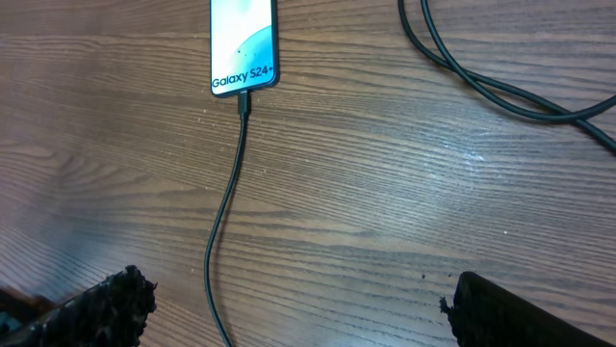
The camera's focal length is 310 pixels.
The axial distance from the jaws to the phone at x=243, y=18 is eleven inches.
